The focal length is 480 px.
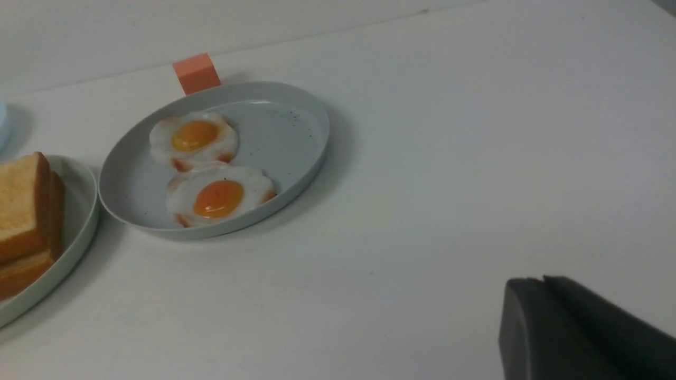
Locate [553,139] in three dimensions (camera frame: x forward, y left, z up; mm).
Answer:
(358, -153, 44)

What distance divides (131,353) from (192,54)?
14.83 inches

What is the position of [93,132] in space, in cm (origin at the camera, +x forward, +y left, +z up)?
(46.7, 24.6, 6.5)

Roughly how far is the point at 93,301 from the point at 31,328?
0.04m

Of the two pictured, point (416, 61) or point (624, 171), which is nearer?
point (624, 171)

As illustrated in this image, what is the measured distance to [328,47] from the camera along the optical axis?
0.52 metres

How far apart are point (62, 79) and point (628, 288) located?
1.961ft

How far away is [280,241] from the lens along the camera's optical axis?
1.076ft

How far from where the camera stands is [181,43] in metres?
0.54

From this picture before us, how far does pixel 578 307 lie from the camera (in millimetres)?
94

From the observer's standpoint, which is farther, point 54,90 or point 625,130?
point 54,90

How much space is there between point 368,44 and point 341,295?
31.6 cm

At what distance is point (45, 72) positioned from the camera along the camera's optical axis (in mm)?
555

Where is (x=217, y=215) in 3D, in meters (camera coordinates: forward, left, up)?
(0.345, 0.094, -0.012)

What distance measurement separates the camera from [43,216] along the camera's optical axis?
1.099 ft

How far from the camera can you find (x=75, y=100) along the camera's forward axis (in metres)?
0.52

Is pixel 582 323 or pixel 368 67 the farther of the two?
pixel 368 67

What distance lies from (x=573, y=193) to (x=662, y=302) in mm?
87

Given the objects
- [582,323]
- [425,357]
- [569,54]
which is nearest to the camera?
[582,323]

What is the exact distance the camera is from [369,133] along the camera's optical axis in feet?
1.31

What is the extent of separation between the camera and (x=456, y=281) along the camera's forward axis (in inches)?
11.16

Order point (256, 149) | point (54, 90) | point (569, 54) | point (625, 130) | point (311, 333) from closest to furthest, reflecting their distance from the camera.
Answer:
point (311, 333)
point (625, 130)
point (256, 149)
point (569, 54)
point (54, 90)

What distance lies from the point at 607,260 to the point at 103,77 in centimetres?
53.5
